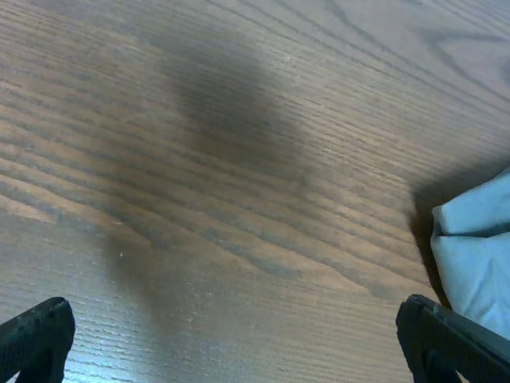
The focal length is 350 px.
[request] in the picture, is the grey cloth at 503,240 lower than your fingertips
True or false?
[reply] false
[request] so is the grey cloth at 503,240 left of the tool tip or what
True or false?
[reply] false
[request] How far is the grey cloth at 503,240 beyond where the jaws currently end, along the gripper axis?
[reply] 16 cm
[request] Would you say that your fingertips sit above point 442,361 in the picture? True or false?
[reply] true
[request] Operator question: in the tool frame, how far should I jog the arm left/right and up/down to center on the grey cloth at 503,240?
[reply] right: 22 cm, down: 9 cm
